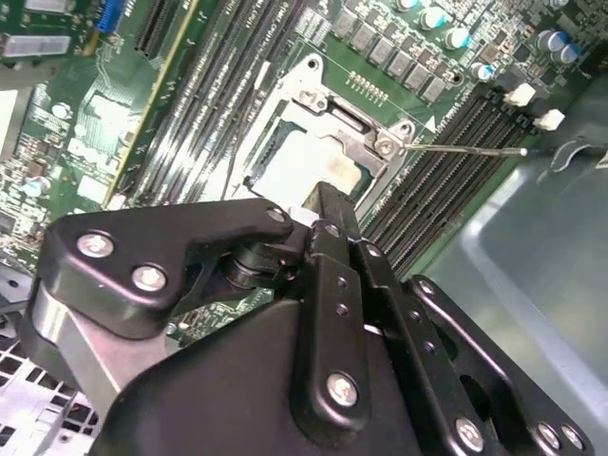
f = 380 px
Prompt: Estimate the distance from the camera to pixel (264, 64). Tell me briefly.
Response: 18 centimetres or so.

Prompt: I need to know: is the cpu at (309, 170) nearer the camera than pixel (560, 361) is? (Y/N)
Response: N.

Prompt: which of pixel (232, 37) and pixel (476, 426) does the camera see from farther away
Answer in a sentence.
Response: Pixel (232, 37), it's more distant.

